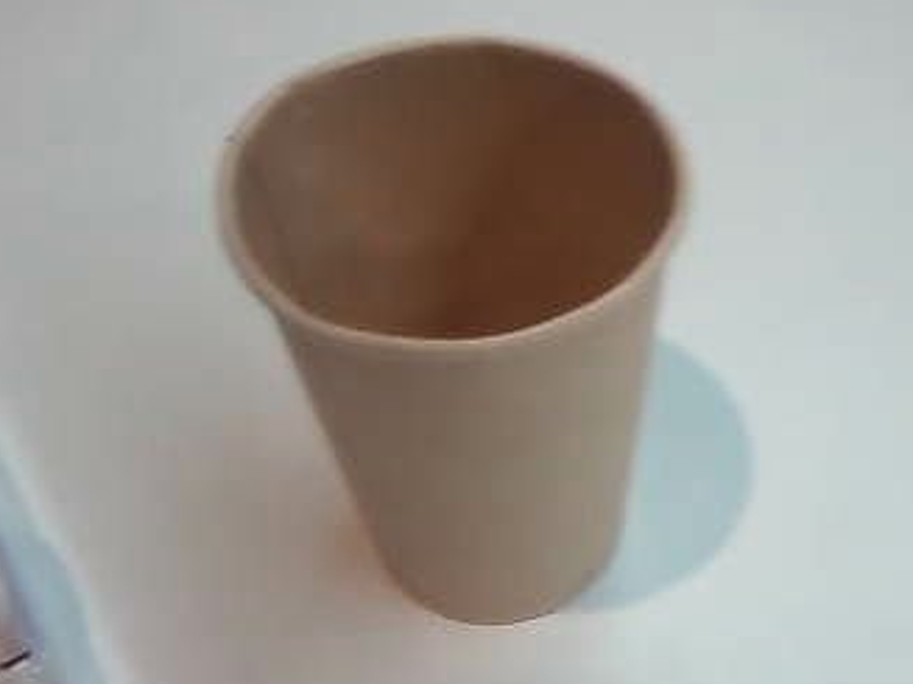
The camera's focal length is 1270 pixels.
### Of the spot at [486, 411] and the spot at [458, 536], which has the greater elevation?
the spot at [486, 411]

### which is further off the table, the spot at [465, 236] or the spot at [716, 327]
the spot at [465, 236]

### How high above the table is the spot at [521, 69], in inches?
3.5 in

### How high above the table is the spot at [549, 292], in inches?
1.6 in

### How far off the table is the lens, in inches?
8.7 in

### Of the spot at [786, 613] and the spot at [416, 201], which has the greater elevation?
the spot at [416, 201]

